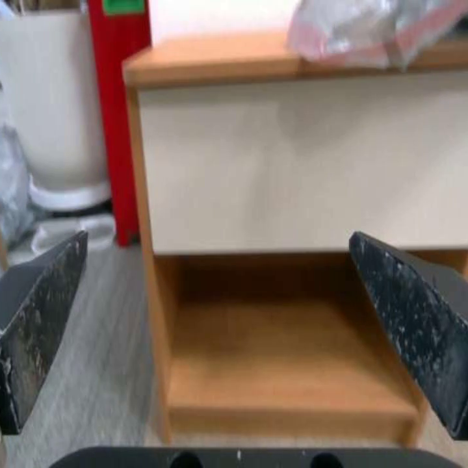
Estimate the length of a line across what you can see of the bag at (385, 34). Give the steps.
Actual span ≈ 13.3 cm
Edges: (288, 34), (444, 34)
Span in pixels = 444 − 288 = 156 px
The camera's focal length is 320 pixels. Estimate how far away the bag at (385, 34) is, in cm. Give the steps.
Depth = focal length × actual span ÷ span in pixels = 320 × 13.3 ÷ 156 = 27.3 cm
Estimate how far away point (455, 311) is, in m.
0.077
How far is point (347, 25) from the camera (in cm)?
26.3
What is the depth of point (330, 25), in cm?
26.8
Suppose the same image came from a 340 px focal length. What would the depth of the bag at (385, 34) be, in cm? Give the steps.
Depth = focal length × actual span ÷ span in pixels = 340 × 13.3 ÷ 156 = 29.0 cm
